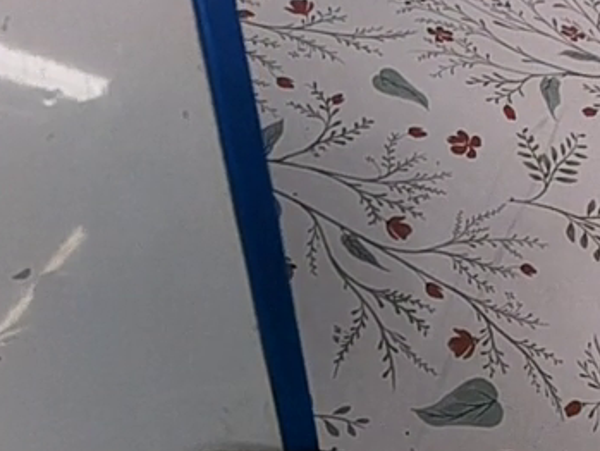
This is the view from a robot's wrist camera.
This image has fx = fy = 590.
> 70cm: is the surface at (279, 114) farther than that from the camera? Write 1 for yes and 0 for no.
0
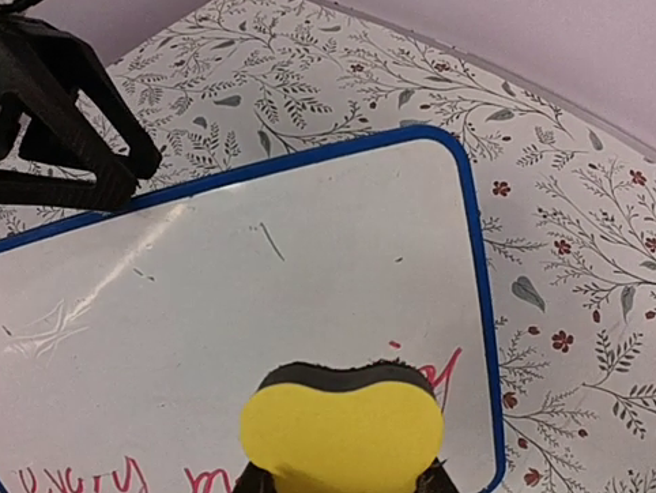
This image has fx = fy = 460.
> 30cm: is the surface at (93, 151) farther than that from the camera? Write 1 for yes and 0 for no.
0
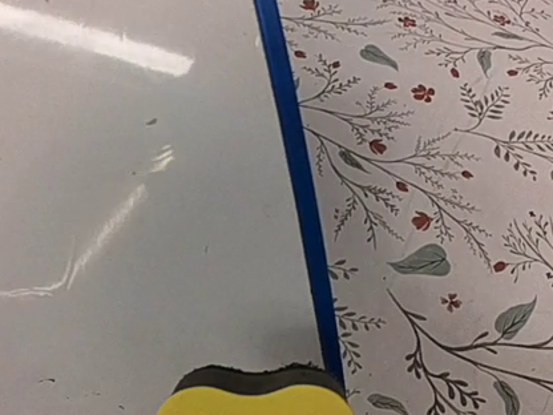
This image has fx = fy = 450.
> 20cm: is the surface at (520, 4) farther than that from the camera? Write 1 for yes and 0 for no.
1
